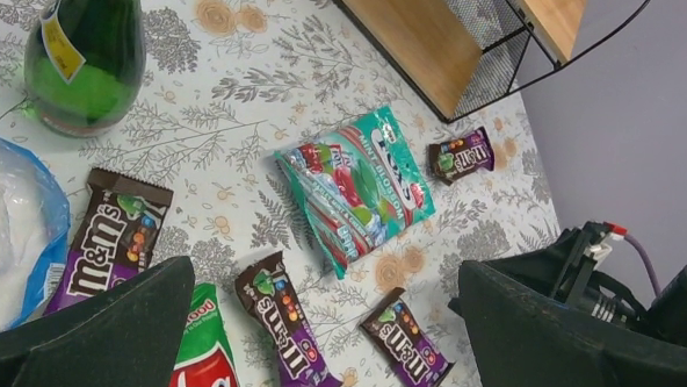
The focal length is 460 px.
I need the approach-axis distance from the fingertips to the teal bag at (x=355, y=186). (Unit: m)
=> around 0.230 meters
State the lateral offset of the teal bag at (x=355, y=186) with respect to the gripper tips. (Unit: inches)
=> 1.1 inches right
